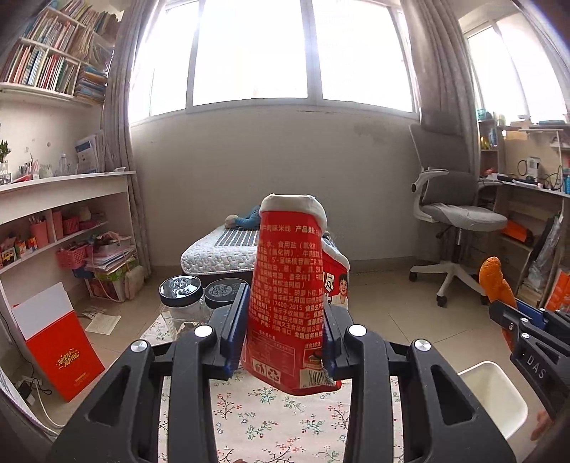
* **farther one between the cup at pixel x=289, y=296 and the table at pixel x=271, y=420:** the table
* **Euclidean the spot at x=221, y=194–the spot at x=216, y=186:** 58 mm
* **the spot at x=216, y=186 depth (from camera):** 1224 mm
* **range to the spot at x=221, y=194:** 1237 mm
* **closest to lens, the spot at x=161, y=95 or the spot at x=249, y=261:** the spot at x=249, y=261
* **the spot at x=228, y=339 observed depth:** 74 mm
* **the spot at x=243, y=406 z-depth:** 292 mm
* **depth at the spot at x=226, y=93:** 1111 mm
